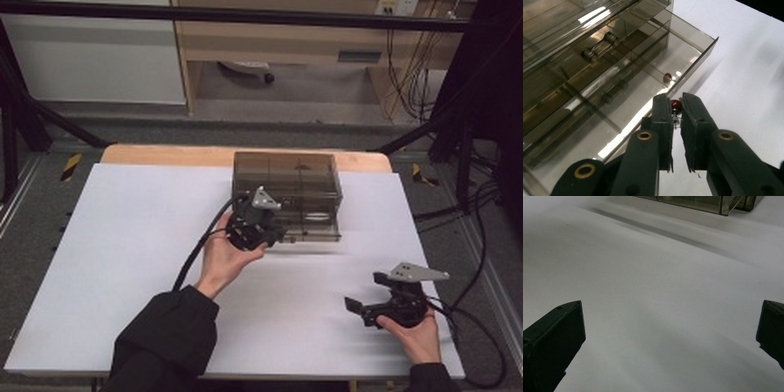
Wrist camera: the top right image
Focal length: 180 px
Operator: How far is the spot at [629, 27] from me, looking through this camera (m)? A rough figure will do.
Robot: It's roughly 0.18 m from the lens.
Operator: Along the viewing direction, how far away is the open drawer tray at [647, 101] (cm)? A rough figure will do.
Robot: It's roughly 23 cm from the lens.
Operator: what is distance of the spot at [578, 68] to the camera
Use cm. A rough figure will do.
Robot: I'd estimate 15 cm.
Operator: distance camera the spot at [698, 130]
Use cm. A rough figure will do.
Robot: The depth is 7 cm.
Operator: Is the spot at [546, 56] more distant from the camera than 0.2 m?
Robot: no
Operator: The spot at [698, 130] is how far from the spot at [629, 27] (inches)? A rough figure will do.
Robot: 5 in
